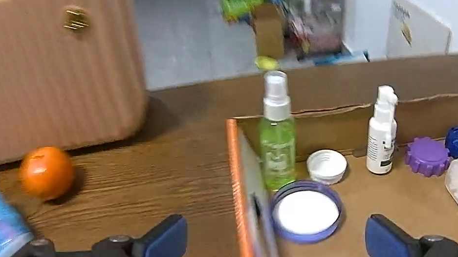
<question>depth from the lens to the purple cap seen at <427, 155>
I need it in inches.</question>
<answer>about 14.8 in</answer>
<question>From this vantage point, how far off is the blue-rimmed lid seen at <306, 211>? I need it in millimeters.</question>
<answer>about 341 mm</answer>
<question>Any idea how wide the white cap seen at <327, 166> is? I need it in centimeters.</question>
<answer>about 4.3 cm</answer>
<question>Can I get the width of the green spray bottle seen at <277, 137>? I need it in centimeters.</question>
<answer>about 3.3 cm</answer>
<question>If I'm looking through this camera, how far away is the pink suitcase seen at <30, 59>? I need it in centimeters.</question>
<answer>about 32.4 cm</answer>
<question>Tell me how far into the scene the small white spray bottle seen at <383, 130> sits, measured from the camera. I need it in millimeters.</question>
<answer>about 344 mm</answer>
